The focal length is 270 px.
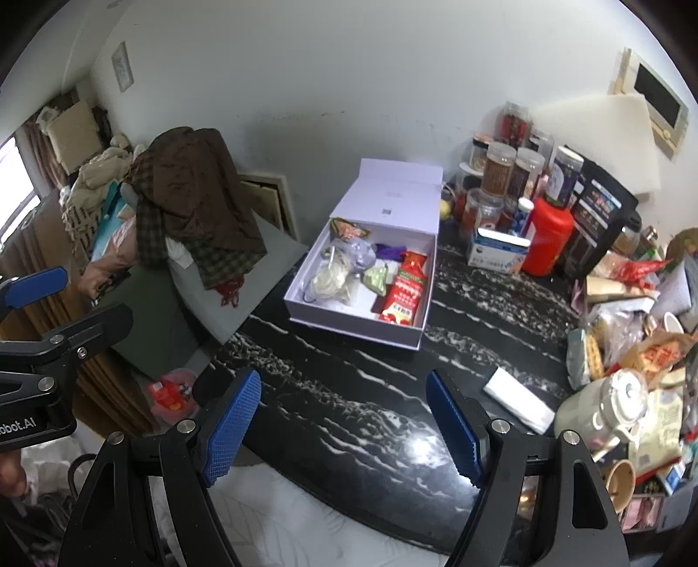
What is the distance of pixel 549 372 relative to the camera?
35.0cm

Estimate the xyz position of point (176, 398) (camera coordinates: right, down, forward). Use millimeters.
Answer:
(-642, 386, 834)

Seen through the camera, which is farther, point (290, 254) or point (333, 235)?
point (290, 254)

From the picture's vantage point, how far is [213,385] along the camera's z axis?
0.392m

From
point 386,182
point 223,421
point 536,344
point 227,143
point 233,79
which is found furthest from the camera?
point 227,143

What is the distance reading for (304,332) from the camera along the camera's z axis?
446 millimetres

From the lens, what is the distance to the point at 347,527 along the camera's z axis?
0.864 feet

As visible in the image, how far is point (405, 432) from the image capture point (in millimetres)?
331

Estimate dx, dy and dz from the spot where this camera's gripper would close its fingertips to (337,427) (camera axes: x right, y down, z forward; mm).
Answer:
(-10, 144, 216)

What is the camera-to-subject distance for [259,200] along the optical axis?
112.3 centimetres

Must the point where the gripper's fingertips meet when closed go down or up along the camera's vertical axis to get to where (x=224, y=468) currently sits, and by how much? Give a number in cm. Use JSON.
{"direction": "down", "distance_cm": 2.1}

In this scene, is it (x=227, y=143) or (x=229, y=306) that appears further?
(x=227, y=143)

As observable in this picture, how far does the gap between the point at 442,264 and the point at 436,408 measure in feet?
1.512

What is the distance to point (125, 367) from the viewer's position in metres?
0.945

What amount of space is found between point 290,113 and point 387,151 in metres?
0.373

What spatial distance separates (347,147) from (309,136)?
149 millimetres

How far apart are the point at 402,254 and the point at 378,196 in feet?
0.545

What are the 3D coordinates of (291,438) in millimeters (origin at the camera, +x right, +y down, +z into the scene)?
(-74, 199, 337)

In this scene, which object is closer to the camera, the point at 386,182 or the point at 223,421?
the point at 223,421

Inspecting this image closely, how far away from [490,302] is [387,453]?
1.060 ft

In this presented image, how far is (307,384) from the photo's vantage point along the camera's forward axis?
38.8 cm

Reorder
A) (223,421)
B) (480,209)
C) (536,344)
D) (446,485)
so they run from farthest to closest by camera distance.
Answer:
(480,209)
(536,344)
(446,485)
(223,421)

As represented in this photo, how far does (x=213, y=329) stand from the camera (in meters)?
0.823

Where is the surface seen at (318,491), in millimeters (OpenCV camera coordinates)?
(-35, 259, 291)

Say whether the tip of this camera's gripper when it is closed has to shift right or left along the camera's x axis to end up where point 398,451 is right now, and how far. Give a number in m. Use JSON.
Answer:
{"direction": "right", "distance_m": 0.073}

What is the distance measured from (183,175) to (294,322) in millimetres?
710

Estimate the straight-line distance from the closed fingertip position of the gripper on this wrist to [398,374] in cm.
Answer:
28.1
